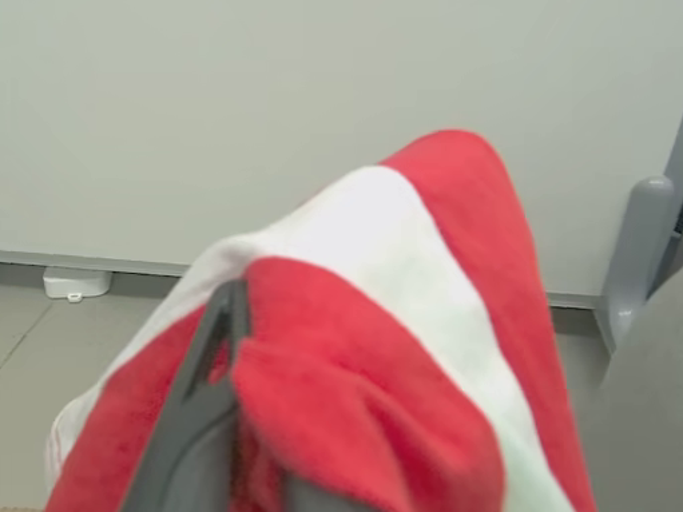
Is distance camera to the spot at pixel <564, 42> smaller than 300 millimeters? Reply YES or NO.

NO.

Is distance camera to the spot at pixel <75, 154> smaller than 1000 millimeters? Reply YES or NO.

YES.

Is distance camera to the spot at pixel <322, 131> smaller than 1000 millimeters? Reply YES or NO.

YES.

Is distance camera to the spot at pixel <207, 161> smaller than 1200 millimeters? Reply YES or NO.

YES.

